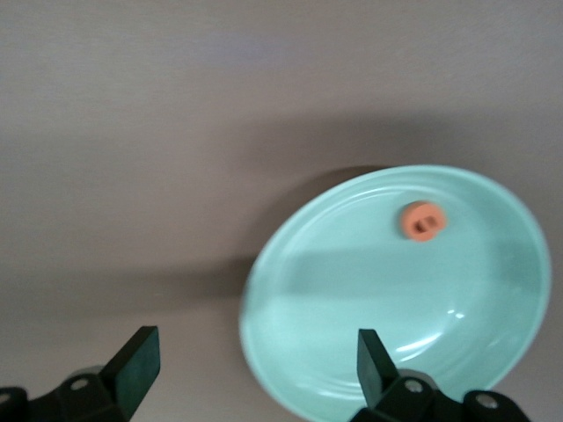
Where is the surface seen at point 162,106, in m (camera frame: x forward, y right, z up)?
(0.191, -0.069, 0.060)

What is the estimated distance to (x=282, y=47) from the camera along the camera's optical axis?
0.610 ft

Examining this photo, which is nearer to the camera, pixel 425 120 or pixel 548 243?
pixel 425 120

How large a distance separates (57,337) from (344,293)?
0.660 feet

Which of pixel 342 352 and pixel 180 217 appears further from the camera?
pixel 342 352

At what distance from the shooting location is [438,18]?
0.611 feet

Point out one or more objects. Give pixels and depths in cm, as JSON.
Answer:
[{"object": "green plate", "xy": [377, 289], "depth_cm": 23.3}]

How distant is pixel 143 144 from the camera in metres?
0.20

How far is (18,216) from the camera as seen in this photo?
20.5 centimetres

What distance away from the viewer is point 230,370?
9.99 inches

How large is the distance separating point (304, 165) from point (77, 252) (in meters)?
0.15

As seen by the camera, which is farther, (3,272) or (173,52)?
(3,272)

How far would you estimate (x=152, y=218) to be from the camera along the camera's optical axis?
211mm

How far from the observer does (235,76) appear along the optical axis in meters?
0.19

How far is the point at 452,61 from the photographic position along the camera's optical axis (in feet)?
0.64

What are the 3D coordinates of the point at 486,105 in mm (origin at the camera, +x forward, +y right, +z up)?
(203, 122, 65)

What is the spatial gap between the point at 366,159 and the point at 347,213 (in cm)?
3.5

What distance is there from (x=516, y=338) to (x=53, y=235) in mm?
315
